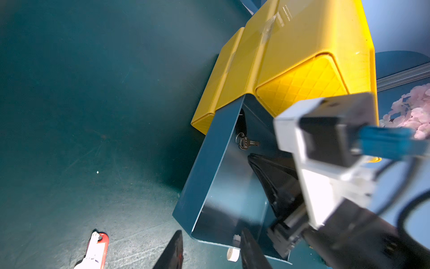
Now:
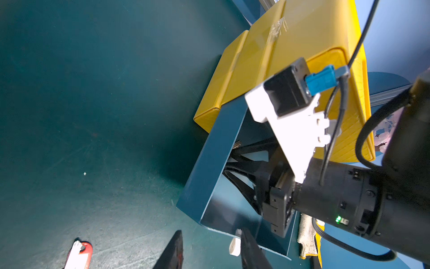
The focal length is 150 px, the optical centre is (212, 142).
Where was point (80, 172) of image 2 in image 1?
[93, 171]
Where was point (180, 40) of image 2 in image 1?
[179, 38]
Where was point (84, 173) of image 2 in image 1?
[97, 172]
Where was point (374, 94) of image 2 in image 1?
[389, 76]
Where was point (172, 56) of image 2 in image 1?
[171, 55]
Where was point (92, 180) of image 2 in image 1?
[105, 178]
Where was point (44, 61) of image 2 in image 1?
[54, 72]
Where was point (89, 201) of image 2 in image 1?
[103, 197]
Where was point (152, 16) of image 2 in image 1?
[150, 17]
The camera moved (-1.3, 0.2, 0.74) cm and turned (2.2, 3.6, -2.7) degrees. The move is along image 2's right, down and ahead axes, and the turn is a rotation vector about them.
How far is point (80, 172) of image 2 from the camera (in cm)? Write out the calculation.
Match in image 1: (93, 171)
Lens distortion: small
With the camera's turn undone = (93, 171) rotated by (-2.2, -3.6, 2.7) degrees = (74, 173)
Parallax in x = 74 − 80 = -6 px, too small to triangulate
Depth by eye ≈ 17.5 cm
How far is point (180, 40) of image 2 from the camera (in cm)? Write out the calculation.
Match in image 1: (179, 38)
Lens distortion: small, but non-square pixels can throw off triangulation
Depth by eye ≈ 28.3 cm
